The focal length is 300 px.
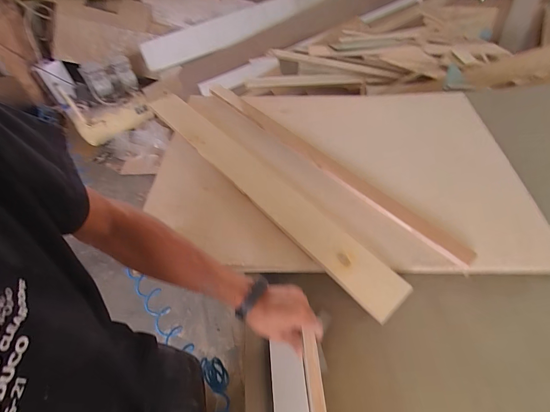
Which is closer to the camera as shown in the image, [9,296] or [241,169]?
[9,296]

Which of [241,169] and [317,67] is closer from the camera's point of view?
[241,169]

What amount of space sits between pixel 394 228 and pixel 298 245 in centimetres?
21.2

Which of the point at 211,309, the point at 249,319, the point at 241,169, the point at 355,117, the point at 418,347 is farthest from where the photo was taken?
the point at 211,309

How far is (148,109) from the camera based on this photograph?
2072 millimetres

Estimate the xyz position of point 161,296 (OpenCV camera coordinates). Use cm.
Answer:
(-51.9, 41.4, 137.5)

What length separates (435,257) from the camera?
603 millimetres

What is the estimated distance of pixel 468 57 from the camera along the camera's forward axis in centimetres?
192.8

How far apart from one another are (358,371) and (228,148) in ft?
1.967

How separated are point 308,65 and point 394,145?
101.8cm

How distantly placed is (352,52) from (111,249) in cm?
209.0

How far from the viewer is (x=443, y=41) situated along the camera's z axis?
86.98 inches

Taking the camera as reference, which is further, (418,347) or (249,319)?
(418,347)

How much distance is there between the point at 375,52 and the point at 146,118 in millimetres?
1619

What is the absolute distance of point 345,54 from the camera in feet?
6.519

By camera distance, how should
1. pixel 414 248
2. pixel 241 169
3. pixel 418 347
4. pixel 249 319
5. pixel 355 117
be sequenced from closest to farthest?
pixel 249 319
pixel 418 347
pixel 414 248
pixel 241 169
pixel 355 117

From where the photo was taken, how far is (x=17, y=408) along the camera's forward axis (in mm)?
206

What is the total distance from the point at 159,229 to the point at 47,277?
178 millimetres

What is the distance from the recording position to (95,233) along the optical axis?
374mm

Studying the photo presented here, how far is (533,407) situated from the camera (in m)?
0.454

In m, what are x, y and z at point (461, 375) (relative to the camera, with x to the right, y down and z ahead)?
(0.309, 0.281, 0.489)

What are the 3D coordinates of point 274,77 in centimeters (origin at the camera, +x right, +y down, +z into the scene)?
(-0.2, -68.5, 157.2)

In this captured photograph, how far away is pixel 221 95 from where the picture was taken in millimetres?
979
